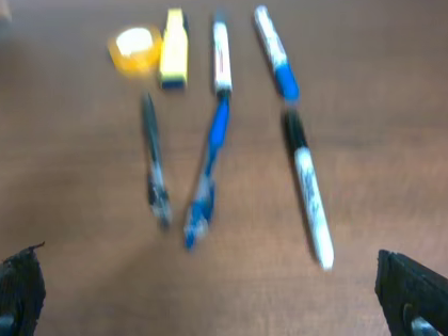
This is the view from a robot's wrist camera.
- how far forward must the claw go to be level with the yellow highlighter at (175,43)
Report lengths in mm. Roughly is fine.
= 299
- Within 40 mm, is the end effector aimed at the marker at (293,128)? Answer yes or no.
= No
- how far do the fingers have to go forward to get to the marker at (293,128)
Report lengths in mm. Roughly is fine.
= 191
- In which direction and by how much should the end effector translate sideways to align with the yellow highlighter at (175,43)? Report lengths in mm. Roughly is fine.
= left by 42
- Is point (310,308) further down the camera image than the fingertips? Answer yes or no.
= Yes
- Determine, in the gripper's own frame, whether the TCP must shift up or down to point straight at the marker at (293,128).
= down
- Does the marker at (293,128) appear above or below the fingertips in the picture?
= Above
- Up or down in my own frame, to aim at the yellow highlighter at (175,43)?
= up
